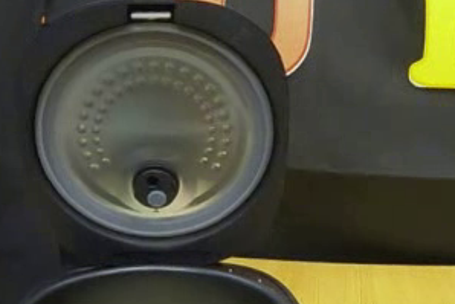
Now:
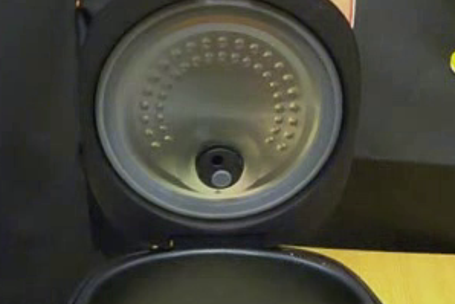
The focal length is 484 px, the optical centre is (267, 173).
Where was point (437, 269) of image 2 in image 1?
[395, 280]
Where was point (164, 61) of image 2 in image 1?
[97, 86]
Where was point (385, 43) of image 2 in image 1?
[344, 56]
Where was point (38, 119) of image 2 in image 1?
[6, 135]
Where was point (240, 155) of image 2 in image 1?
[175, 175]
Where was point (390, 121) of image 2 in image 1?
[349, 134]
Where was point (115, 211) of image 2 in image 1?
[58, 229]
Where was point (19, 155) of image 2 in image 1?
out of view
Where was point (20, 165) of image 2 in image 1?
out of view
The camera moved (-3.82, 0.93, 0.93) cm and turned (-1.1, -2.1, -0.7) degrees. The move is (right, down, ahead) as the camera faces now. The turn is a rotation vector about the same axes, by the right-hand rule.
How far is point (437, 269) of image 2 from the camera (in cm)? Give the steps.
Same point in image 1: (395, 280)
Lens distortion: too large to triangulate
Estimated depth ≈ 70.9 cm
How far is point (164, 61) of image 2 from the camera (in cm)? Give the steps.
Same point in image 1: (97, 86)
Lens distortion: too large to triangulate
Estimated depth ≈ 34.0 cm
